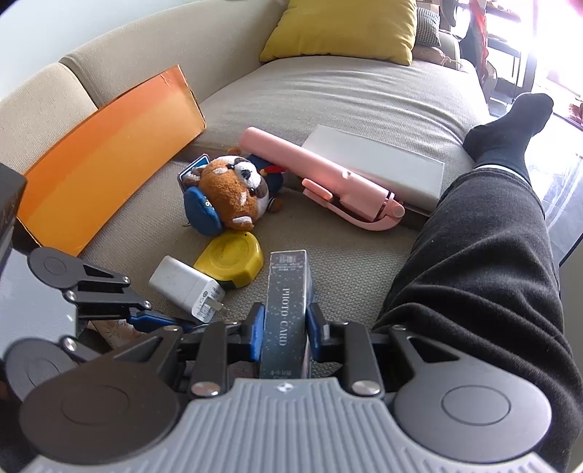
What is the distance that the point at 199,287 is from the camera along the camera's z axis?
0.19 m

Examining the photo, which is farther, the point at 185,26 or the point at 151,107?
the point at 185,26

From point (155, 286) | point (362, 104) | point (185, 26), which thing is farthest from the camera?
point (185, 26)

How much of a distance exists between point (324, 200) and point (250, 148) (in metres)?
0.09

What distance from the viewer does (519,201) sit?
0.16 meters

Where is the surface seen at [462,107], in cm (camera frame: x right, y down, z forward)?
(31.4, -25.6, 38.2)

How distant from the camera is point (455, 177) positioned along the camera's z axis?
27.3cm

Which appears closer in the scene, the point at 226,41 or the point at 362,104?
the point at 362,104

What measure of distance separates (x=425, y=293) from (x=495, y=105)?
6.717 feet

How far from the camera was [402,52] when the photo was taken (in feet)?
1.64

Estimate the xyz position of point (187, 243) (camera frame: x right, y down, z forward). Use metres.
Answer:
(-0.105, -0.003, 0.254)

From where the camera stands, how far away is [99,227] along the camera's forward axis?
0.27 m

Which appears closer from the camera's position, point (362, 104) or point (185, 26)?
point (362, 104)

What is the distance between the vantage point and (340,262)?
0.742 feet

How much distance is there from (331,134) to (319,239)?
4.79 inches

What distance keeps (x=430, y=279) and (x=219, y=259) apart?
6.24 inches

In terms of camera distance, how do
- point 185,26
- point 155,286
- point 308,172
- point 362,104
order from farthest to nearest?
point 185,26 → point 362,104 → point 308,172 → point 155,286

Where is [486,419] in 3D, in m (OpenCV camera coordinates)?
(0.041, 0.037, 0.038)

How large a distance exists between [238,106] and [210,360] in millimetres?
463

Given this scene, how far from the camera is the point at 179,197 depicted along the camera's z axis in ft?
0.99

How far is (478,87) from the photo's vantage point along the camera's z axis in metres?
0.51

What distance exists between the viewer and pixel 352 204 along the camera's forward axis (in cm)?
23.2

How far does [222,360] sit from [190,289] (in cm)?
13.5
